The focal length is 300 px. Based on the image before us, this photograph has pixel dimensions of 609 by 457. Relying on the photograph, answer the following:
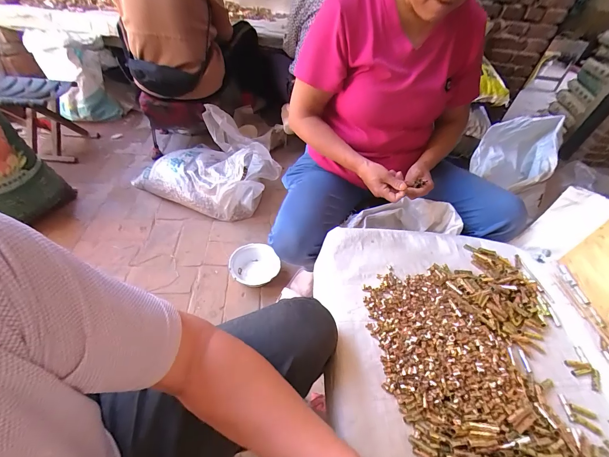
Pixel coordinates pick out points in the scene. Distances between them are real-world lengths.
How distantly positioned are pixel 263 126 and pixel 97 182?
0.872m

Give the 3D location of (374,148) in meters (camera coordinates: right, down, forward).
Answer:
(0.183, -0.209, 0.771)

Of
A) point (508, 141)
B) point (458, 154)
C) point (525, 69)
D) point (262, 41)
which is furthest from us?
point (525, 69)

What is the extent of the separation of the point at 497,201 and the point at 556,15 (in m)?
1.940

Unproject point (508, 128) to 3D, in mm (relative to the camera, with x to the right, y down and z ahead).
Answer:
(810, -396, 1173)

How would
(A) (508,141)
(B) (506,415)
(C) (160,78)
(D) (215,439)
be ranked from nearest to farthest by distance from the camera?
(D) (215,439), (B) (506,415), (C) (160,78), (A) (508,141)

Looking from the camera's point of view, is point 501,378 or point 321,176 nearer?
point 501,378

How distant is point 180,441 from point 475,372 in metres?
0.443

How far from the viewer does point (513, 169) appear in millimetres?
1200

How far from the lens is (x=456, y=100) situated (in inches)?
31.11

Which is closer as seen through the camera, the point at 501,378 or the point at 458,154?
the point at 501,378

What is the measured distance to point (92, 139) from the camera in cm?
142.7

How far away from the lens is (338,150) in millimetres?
729

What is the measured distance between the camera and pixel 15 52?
1.367 meters

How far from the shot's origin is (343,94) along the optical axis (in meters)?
0.735

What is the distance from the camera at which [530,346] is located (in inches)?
22.48

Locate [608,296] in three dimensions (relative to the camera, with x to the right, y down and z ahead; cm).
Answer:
(62.2, 14.0, 60.5)

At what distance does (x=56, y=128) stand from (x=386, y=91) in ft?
4.921

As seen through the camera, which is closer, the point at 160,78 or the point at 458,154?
the point at 160,78

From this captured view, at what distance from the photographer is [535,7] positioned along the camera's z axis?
1.829 m

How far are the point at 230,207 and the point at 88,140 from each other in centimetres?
86.0

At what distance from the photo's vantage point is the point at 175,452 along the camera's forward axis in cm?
37.6

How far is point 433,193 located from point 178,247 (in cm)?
89.8
